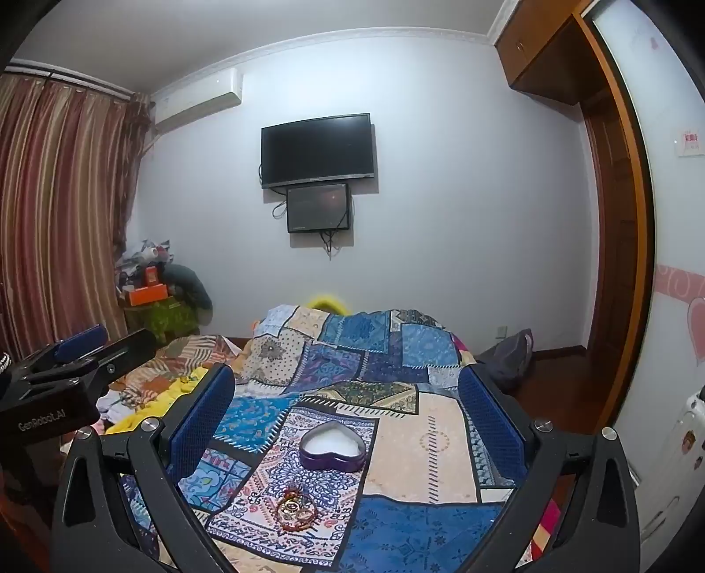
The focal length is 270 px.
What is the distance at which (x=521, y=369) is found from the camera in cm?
133.4

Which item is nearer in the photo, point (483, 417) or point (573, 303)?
point (483, 417)

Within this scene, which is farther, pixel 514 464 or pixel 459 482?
pixel 459 482

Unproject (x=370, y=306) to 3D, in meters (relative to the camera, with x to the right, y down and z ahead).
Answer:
(0.173, 0.096, 1.754)

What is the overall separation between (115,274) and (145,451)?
223.9cm

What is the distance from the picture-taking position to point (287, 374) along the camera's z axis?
80.0 centimetres

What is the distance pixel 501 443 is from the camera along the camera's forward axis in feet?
0.237

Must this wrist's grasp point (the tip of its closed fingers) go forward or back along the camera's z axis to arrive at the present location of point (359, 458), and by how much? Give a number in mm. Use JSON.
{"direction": "forward", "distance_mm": 215}

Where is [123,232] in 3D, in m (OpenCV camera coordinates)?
(-1.878, -0.497, 1.717)

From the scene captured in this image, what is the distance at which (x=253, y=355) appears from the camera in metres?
0.874

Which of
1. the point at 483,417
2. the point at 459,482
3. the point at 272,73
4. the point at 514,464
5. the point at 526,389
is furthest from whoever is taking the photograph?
the point at 272,73

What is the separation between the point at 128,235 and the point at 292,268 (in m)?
1.576

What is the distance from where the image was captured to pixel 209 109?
5.213 feet

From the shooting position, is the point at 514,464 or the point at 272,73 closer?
the point at 514,464

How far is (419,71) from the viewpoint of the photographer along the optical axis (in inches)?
53.78

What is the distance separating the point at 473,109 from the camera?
4.500 feet

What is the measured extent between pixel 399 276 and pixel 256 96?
1.676 metres

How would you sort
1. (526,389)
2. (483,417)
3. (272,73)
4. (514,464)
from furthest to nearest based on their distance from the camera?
1. (272,73)
2. (526,389)
3. (483,417)
4. (514,464)

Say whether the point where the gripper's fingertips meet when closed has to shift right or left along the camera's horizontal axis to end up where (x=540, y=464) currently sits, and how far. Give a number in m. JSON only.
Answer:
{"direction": "right", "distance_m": 0.053}

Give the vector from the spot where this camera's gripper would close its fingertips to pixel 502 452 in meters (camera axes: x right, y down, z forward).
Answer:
(0.054, 0.019, -0.059)

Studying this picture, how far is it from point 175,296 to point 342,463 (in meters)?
1.747

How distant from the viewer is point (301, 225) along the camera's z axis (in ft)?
5.345

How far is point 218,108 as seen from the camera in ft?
5.252

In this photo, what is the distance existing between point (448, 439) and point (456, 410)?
3.45 inches

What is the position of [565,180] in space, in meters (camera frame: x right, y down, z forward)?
(1.598, -0.797, 1.347)

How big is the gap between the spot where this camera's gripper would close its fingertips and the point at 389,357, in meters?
0.796

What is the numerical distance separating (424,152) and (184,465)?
5.889 feet
